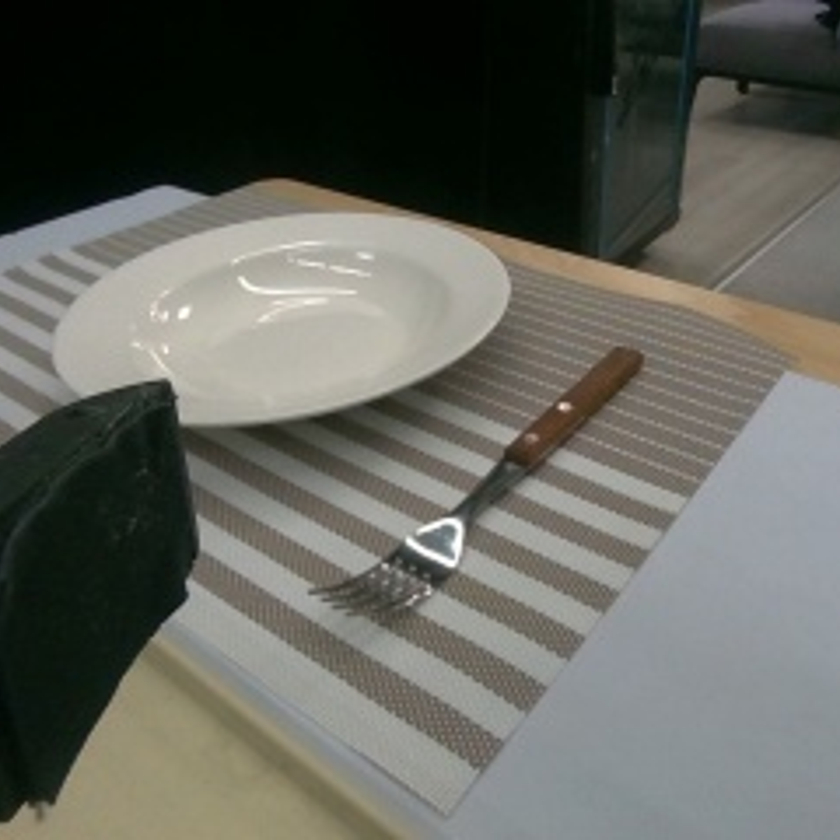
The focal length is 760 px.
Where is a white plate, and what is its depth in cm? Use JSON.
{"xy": [288, 313], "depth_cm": 41.5}
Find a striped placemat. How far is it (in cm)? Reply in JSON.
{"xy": [425, 680], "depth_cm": 23.4}
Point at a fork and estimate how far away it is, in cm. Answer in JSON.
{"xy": [404, 579], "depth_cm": 26.8}
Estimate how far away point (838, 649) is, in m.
0.242
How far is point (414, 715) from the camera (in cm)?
22.5
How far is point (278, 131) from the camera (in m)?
1.072
